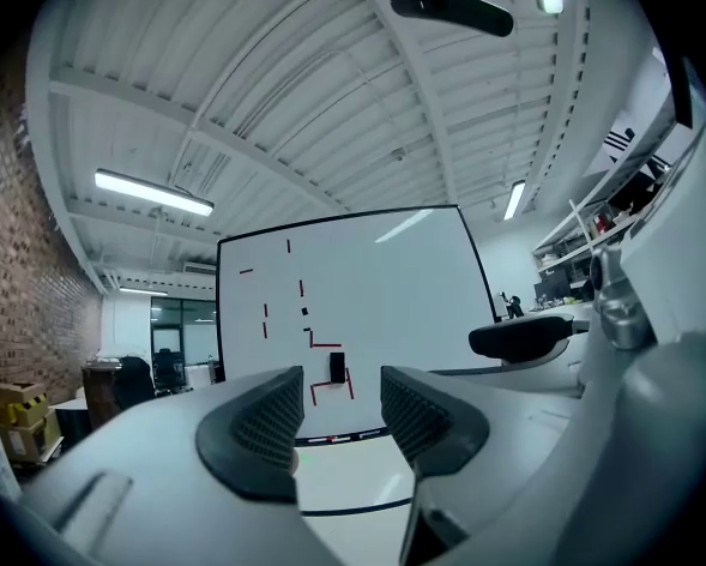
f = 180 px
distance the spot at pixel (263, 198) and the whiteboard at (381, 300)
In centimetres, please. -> Roughly 214.7 centimetres.
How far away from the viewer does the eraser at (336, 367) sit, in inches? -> Roughly 24.2 inches from the viewpoint.
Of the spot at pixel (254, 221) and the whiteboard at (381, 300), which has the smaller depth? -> Closer: the whiteboard at (381, 300)
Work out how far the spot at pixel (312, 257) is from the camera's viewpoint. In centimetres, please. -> 71.6 centimetres.
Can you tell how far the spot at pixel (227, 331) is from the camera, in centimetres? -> The spot at pixel (227, 331) sits about 62.9 centimetres away.
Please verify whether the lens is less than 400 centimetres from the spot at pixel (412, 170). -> Yes.
